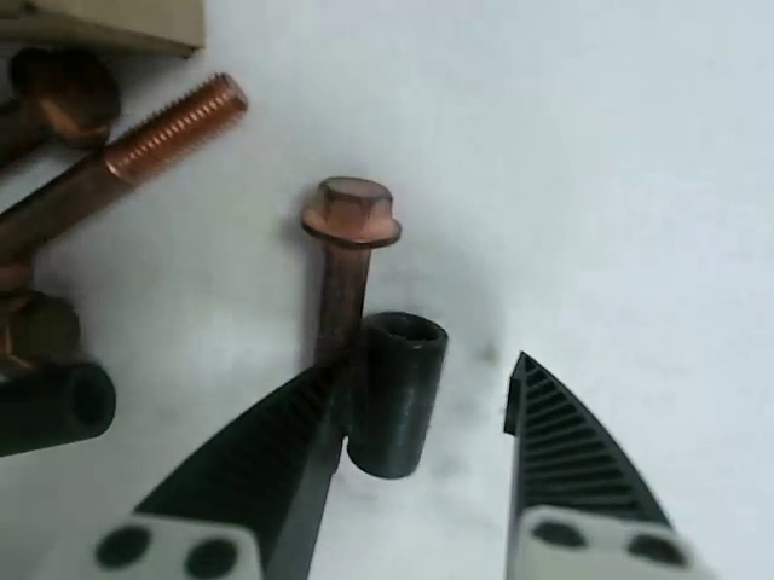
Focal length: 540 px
Please work out how wide the black sleeve is. roughly 0.7 inches
What is the longest measurement of the black sleeve? roughly 1.6 inches
the depth at the black sleeve? roughly 4.9 inches
How far does the black sleeve at pixel column 398, row 392 sit from the hex-head bolt at pixel column 348, row 231? roughly 1.5 inches
What distance is the hex-head bolt from the camera at? roughly 4.8 inches
